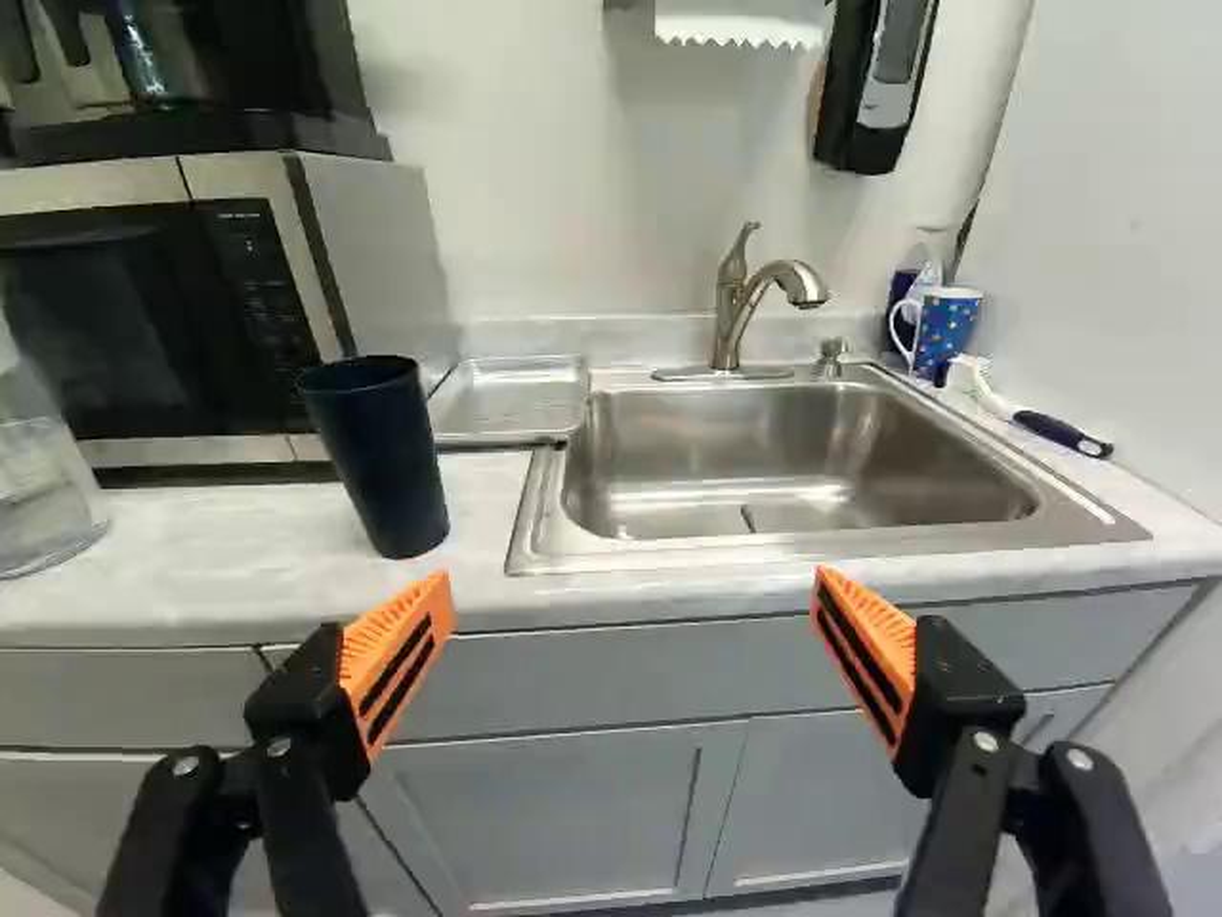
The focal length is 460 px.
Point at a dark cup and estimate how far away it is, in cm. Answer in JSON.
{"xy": [373, 455], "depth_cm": 36.2}
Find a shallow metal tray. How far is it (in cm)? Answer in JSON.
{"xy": [512, 396], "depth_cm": 74.7}
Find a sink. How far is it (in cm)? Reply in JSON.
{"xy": [804, 461], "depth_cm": 85.5}
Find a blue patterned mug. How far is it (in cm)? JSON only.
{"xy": [942, 329], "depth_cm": 75.0}
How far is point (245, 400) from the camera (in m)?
0.469
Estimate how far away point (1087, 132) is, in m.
0.556
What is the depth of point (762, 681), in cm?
46.3
